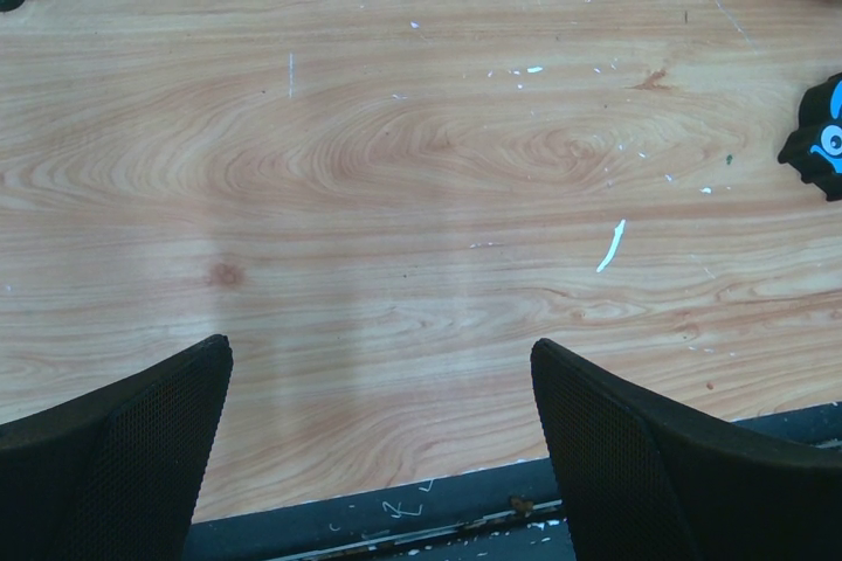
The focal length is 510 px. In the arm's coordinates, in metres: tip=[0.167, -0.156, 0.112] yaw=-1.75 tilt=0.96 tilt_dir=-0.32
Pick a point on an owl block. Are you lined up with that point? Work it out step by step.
Owl block: pixel (825, 151)
Spot straight below the gripper: (338, 337)
Offset right in the image ≈ 0.276 m
Offset up in the image ≈ 0.111 m
Image right, in the arm's axes = (cos(yaw), sin(yaw)) = (cos(-1.75), sin(-1.75)) = (-0.178, -0.984)
Image up, in the arm's axes = (-sin(yaw), cos(yaw)) = (0.984, -0.178)
Move = offset right · image right + offset up · image up = 0.276 · (-0.178, -0.984) + 0.111 · (0.984, -0.178) = (0.060, -0.291) m
Target = tip + move = (0.167, -0.156) + (0.060, -0.291) = (0.227, -0.447) m
Distance to move = √(0.060² + (-0.291)²) = 0.297 m
Lined up (within 0.02 m)? 0.297 ≥ 0.02, so no
